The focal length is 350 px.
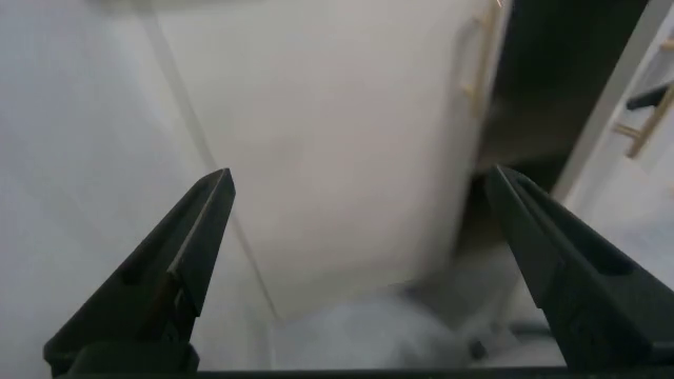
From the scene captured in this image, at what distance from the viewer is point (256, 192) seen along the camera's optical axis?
0.526 m

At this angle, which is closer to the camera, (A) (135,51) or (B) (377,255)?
(A) (135,51)

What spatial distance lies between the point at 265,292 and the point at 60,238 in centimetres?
51.6

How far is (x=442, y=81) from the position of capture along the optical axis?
48.7 centimetres

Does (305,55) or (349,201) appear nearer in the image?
(305,55)

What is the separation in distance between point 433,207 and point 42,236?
1.971ft

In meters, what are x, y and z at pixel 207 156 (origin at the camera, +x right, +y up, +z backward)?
(-0.173, 0.051, -0.462)

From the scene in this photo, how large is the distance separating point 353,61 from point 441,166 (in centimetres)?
26.8

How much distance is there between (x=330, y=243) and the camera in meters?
0.662

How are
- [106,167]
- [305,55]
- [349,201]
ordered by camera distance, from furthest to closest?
[349,201]
[305,55]
[106,167]

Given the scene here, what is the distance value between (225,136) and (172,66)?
104mm

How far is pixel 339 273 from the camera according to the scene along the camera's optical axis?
74.5 cm

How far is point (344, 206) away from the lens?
0.604 m

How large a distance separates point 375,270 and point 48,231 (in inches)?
25.19

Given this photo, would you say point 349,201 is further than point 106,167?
Yes

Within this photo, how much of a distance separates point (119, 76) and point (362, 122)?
0.979ft

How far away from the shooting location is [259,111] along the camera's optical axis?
0.438m

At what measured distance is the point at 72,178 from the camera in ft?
0.816

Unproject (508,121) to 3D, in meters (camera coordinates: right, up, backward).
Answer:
(0.276, 0.116, -0.550)

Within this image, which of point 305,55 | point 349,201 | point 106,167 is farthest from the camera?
point 349,201

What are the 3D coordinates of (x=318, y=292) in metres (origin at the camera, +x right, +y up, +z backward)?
(-0.040, -0.220, -0.769)

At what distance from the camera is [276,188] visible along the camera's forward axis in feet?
1.744

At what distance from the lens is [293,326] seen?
826 mm
